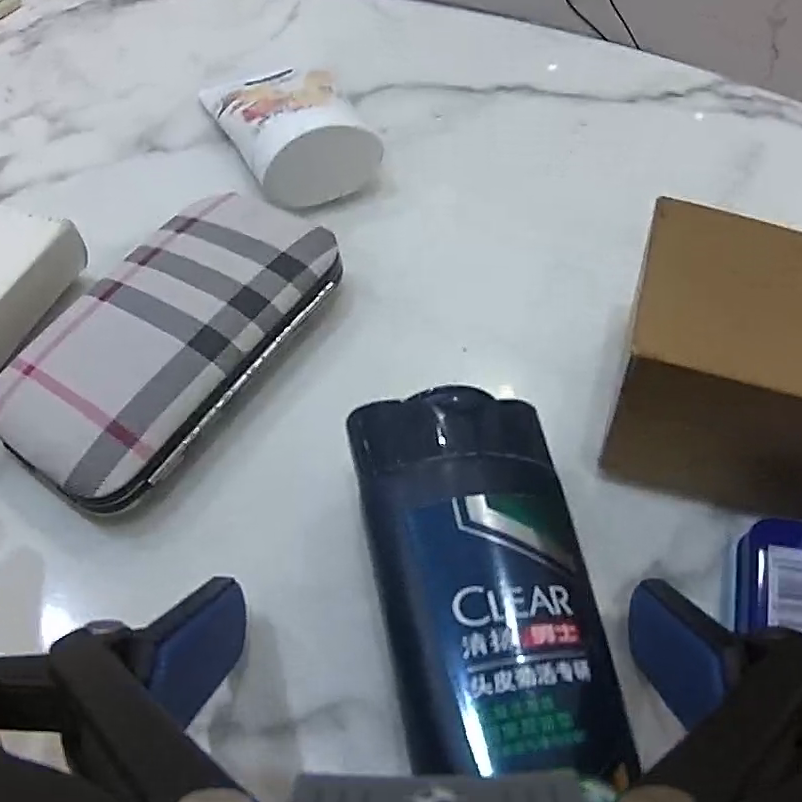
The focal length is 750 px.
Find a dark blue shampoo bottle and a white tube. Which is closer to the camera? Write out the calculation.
Dark blue shampoo bottle: pixel (482, 571), depth ≈ 12.9 cm
White tube: pixel (302, 131), depth ≈ 22.5 cm
Compare the depths: 12.9 < 22.5
Closer: dark blue shampoo bottle
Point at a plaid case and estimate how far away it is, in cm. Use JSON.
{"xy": [172, 351], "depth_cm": 17.8}
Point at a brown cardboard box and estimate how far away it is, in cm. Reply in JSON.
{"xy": [752, 331], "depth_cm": 14.8}
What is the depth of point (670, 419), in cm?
15.4
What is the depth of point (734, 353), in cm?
14.4
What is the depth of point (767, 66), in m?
1.047
